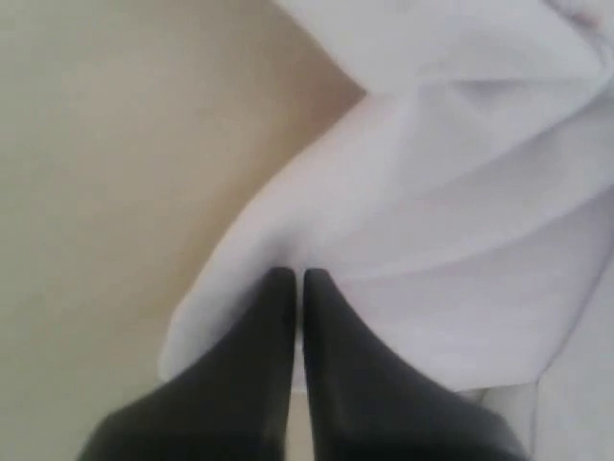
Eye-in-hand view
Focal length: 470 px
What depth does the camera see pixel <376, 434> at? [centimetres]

5.2 centimetres.

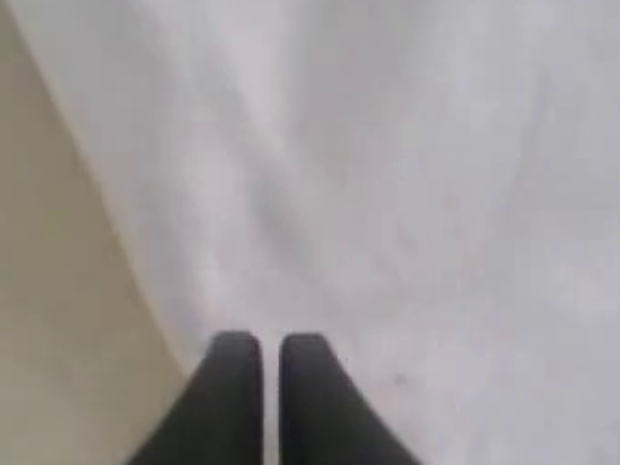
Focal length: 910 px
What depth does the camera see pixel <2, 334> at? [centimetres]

12.3 centimetres.

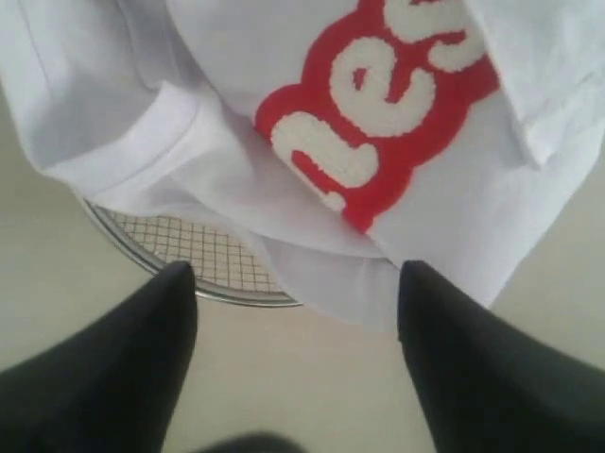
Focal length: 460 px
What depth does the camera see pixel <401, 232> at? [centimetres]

19.0 centimetres.

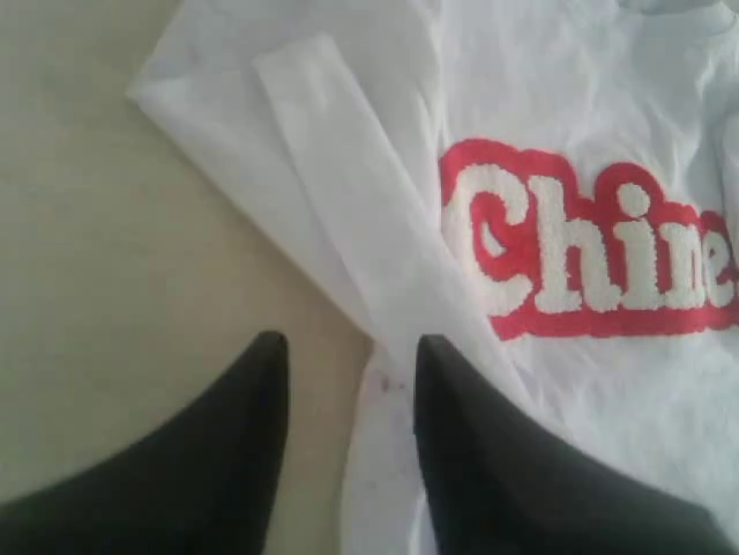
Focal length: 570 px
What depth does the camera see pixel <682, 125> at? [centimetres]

31.6 centimetres.

